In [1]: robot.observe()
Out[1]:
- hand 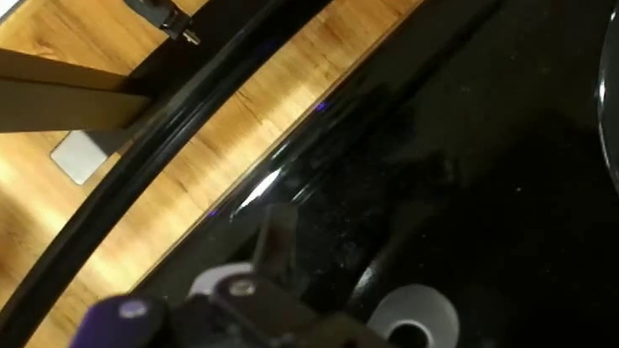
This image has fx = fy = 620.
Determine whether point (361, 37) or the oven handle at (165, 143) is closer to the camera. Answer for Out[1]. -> Comparing point (361, 37) and the oven handle at (165, 143), the smaller distance from the camera belongs to the oven handle at (165, 143).
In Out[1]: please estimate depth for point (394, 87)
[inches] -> The distance between the camera and point (394, 87) comes out to 11.6 inches.
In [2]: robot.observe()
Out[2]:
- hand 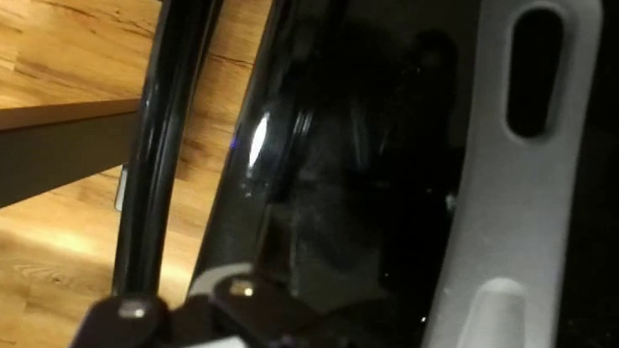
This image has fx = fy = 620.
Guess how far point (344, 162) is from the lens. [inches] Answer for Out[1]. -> The picture puts point (344, 162) at a depth of 11.8 inches.
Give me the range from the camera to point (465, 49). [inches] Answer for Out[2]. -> Judging by eye, point (465, 49) is 9.6 inches from the camera.
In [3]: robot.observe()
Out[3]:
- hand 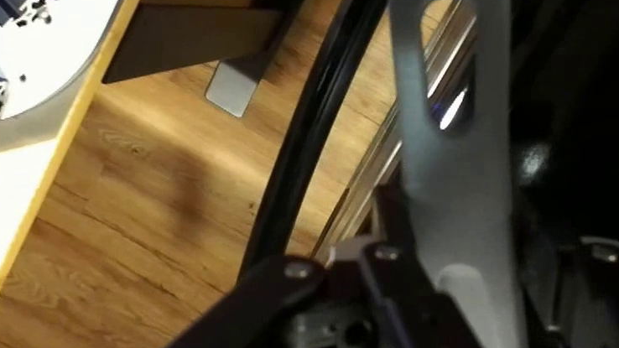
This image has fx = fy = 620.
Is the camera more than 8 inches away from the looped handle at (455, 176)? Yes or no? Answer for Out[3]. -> no
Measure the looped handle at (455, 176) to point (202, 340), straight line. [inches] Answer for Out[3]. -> The looped handle at (455, 176) and point (202, 340) sit about 3.6 inches from each other.
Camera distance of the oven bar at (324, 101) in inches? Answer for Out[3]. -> The oven bar at (324, 101) appears at a camera distance of 13.2 inches.
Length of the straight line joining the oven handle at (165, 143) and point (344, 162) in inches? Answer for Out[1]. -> The distance from the oven handle at (165, 143) to point (344, 162) is 5.1 inches.
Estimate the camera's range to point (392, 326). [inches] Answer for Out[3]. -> The picture puts point (392, 326) at a depth of 3.9 inches.
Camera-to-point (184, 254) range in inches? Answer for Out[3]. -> Along the camera's viewing axis, point (184, 254) is 51.5 inches out.
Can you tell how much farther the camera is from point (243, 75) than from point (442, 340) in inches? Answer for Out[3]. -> Relative to point (442, 340), point (243, 75) is further back by 40.5 inches.
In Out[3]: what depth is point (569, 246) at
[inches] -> Point (569, 246) lies at roughly 5.2 inches from the camera.
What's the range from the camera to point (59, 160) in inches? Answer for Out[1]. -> Point (59, 160) sits 45.0 inches from the camera.
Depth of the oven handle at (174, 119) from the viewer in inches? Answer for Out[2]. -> The oven handle at (174, 119) lies at roughly 13.2 inches from the camera.
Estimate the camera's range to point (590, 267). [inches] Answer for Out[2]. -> The range from the camera to point (590, 267) is 9.9 inches.
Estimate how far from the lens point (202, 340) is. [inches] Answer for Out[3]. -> Point (202, 340) sits 4.0 inches from the camera.
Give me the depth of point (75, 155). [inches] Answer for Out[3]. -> The camera depth at point (75, 155) is 51.6 inches.
